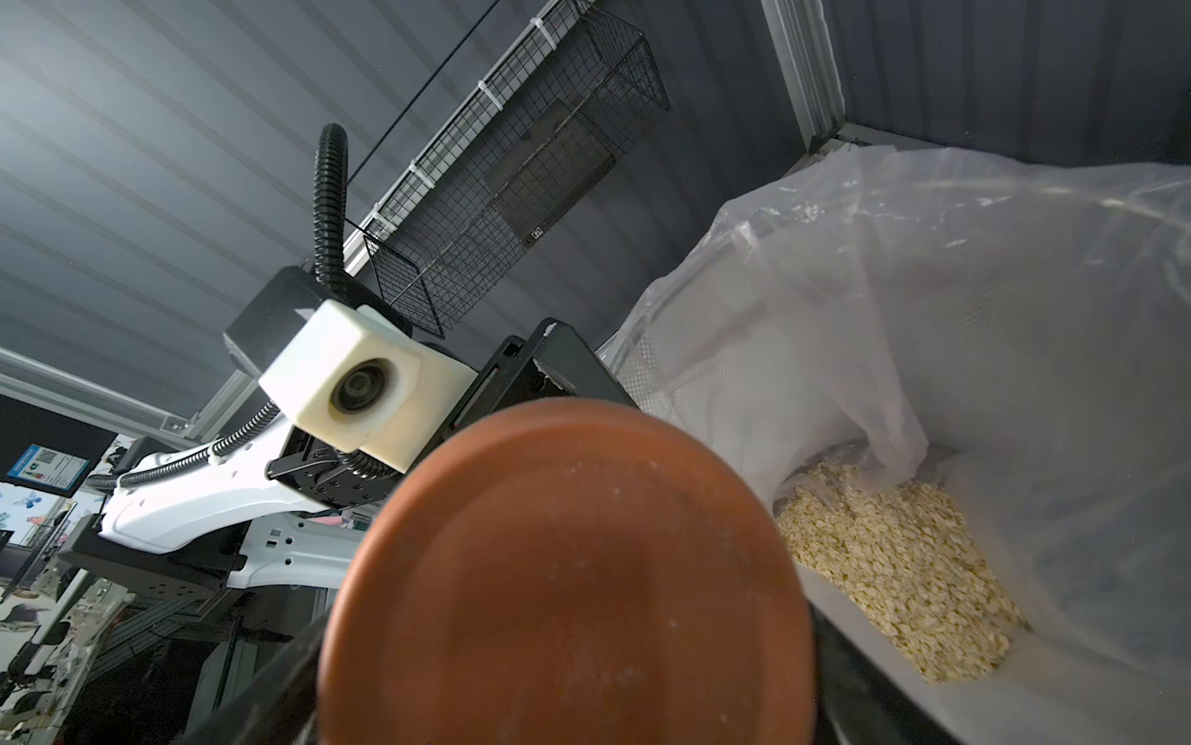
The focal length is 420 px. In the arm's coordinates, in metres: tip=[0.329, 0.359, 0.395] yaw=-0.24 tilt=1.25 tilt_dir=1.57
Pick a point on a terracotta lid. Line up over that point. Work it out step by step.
Terracotta lid: pixel (572, 593)
Where the gripper would land: (579, 604)
Gap right in the picture ~ 0.016 m
Gap up in the picture ~ -0.004 m
Picture right, in the arm's axes = (cos(yaw), sin(yaw)) = (cos(-0.24), sin(-0.24)) = (0.971, -0.238)
Picture up, in the arm's axes = (-sin(yaw), cos(yaw)) = (0.238, 0.971)
Move = gap right * picture right + gap up * picture up = 0.016 * (0.971, -0.238) + (-0.004) * (0.238, 0.971) = (0.015, -0.008) m
Goal = tip + move = (0.329, 0.359) + (0.015, -0.008) = (0.344, 0.351) m
Distance to move = sqrt(0.015**2 + (-0.008)**2) = 0.017 m
Lined up before the move (within 0.02 m)? 0.017 < 0.02, so yes
